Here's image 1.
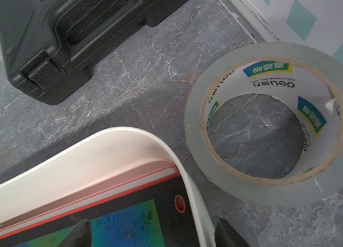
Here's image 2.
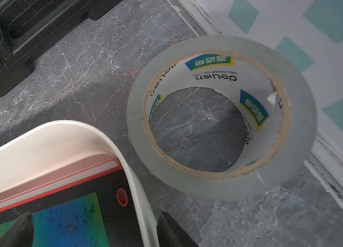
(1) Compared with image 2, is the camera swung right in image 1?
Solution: No
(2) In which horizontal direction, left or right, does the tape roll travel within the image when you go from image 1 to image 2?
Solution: Left
